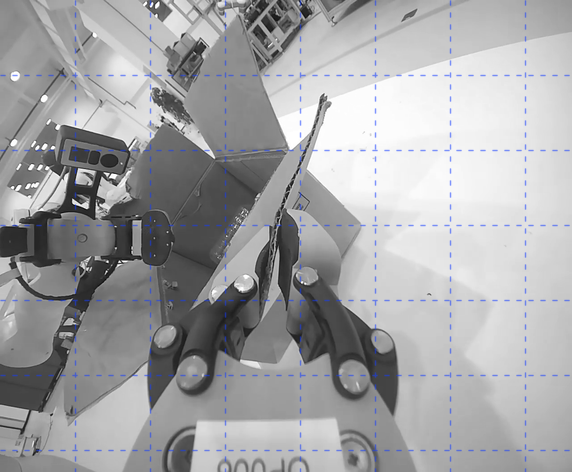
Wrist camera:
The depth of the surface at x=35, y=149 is 5.32 metres.
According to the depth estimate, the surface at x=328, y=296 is 0.07 metres from the camera.
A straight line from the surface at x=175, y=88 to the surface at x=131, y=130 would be 2.11 metres long.
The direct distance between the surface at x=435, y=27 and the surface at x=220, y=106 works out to 1.99 metres.
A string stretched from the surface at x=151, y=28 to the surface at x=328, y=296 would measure 7.32 metres.
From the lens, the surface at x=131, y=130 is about 6.36 metres away.
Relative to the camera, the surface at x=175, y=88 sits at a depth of 5.38 metres.
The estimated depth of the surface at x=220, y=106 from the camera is 0.29 metres.
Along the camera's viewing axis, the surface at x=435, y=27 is 1.30 metres out.
